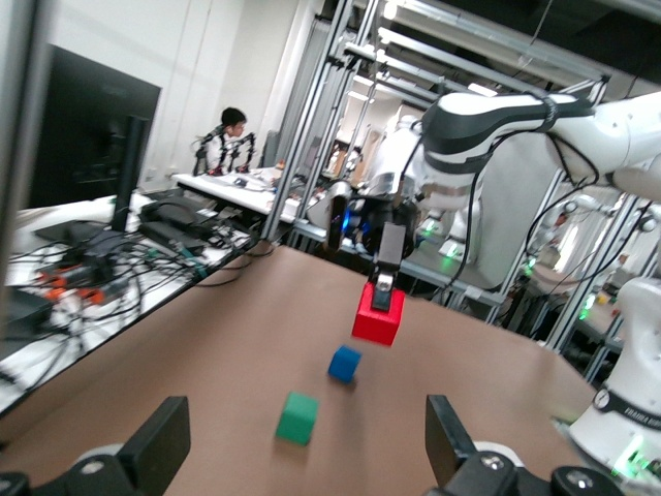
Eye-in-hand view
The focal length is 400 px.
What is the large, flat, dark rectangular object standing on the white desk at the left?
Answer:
A computer monitor
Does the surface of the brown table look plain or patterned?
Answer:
It looks plain and smooth, with no printed pattern.
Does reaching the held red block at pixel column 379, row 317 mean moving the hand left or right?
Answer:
right
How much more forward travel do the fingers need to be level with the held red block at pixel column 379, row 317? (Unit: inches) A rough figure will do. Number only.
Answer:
15
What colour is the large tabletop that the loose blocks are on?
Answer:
The tabletop is brown.
